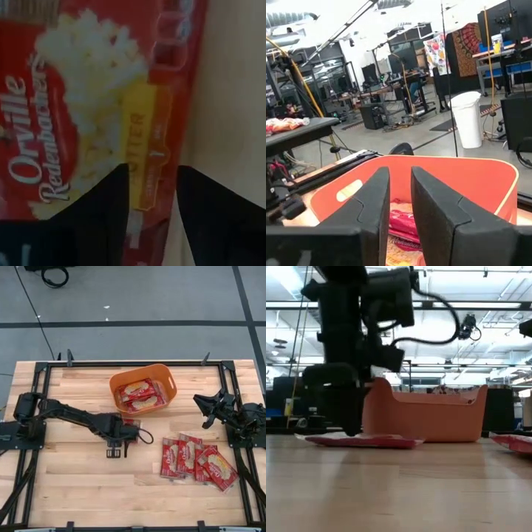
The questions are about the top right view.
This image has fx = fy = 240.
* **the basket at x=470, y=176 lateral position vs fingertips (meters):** right: 0.122
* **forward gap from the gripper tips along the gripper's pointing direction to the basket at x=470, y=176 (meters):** 0.209
